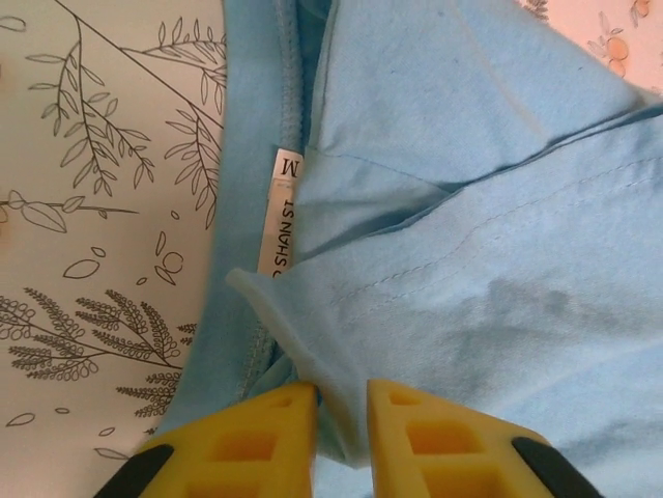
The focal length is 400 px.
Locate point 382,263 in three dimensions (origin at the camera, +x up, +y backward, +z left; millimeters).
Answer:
(-4, -120, -14)

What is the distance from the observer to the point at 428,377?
0.123m

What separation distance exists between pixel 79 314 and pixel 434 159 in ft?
0.368

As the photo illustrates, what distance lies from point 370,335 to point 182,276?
2.27 inches

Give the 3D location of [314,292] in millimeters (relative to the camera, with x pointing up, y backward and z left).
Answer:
(-12, -112, 6)

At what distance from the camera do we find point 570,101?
13.6cm

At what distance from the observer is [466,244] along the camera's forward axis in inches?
5.09

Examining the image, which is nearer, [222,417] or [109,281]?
[222,417]

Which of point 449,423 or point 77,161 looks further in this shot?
point 77,161

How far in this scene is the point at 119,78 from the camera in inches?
4.65

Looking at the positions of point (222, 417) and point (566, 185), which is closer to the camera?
point (222, 417)

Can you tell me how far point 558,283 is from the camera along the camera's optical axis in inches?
5.62

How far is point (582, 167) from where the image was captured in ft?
0.453

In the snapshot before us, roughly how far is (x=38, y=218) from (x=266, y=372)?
2.96 inches

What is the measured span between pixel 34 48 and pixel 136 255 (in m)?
0.064

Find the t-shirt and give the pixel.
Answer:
(497, 206)

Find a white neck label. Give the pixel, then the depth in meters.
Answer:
(281, 213), 0.127 meters

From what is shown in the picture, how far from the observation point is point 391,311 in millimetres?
121

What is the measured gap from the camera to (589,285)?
146mm
